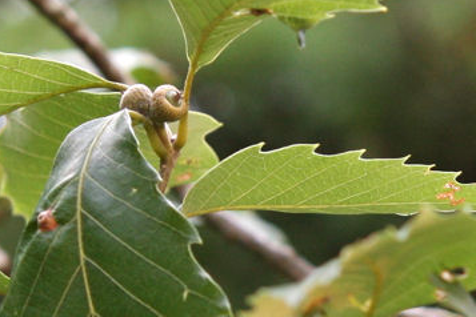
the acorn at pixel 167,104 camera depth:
342 mm
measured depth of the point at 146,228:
316 mm
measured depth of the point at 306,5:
333 mm
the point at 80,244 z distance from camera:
318 mm
